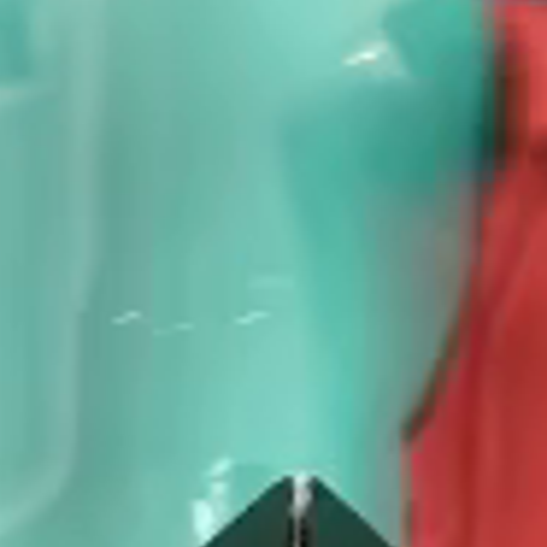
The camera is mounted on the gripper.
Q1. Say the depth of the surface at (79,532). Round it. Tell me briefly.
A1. 38 cm from the camera.

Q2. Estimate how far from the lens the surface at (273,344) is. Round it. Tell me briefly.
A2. Estimated at 37 cm.

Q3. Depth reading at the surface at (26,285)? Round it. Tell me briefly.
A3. Roughly 35 cm.

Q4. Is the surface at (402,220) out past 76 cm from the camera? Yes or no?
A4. No.

